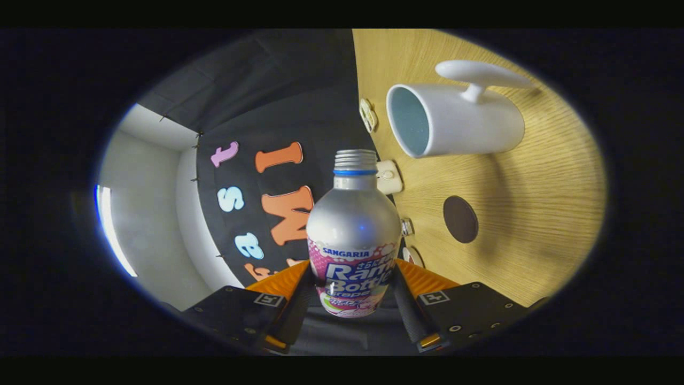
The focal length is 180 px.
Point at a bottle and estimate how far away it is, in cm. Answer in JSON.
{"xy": [352, 225], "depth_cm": 9.4}
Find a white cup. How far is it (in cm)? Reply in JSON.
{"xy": [450, 119], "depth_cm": 9.6}
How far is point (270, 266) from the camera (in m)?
0.97
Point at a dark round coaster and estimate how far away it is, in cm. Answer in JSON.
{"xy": [459, 214], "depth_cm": 24.9}
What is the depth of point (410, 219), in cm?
58.7
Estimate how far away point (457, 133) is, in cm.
10.2
